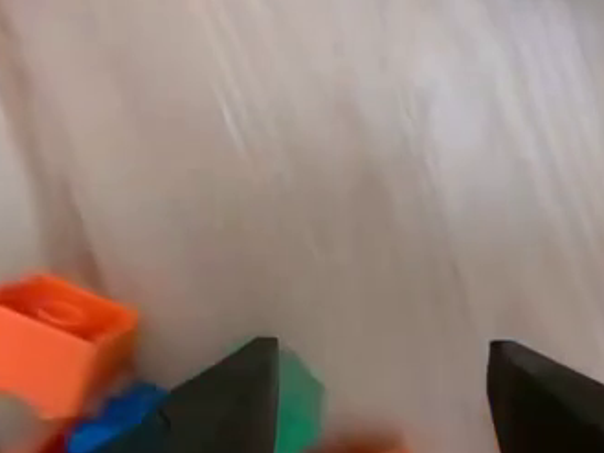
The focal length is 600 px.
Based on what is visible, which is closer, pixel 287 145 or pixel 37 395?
pixel 37 395

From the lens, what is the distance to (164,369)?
0.170 metres

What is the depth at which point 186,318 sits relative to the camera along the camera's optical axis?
16.8 centimetres

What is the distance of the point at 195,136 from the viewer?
0.164 m

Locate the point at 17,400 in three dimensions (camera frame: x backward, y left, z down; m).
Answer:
(-0.174, 0.083, 0.051)

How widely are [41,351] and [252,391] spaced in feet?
0.260

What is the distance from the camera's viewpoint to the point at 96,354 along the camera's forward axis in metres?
0.139

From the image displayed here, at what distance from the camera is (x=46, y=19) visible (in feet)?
0.540

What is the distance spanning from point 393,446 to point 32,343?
0.325 ft

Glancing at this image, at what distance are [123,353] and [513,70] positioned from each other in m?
0.127

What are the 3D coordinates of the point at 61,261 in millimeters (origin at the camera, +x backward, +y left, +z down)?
(-170, 67, 10)

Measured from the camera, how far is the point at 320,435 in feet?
0.548

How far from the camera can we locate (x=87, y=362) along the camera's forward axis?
5.39 inches

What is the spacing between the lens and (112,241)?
168 millimetres

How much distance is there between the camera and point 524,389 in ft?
0.287

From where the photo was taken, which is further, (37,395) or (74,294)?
(74,294)

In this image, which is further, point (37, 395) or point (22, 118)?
point (22, 118)

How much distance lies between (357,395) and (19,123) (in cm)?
12.0

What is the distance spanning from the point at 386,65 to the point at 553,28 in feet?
0.146

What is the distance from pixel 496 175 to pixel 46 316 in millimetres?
121

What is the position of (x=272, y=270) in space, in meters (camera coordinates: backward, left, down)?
(-0.165, 0.008, 0.012)
